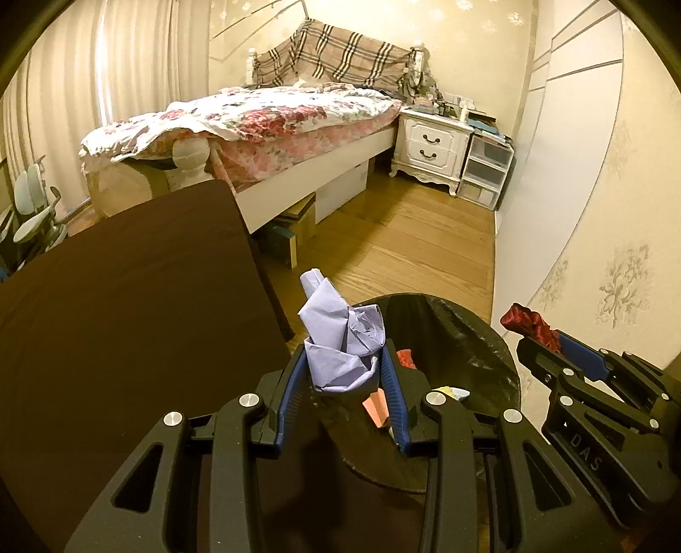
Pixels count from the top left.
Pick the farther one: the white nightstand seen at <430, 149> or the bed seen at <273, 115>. the white nightstand
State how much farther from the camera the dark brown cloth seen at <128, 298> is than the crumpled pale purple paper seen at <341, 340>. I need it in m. roughly 0.060 m
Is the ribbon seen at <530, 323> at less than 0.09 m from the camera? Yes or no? no
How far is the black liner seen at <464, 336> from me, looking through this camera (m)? roughly 0.327 m
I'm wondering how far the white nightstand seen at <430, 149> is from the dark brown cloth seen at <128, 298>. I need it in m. roughly 1.867 m
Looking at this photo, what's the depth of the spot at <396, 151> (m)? roughly 1.685 m
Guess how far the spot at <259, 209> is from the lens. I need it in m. roughly 0.803 m
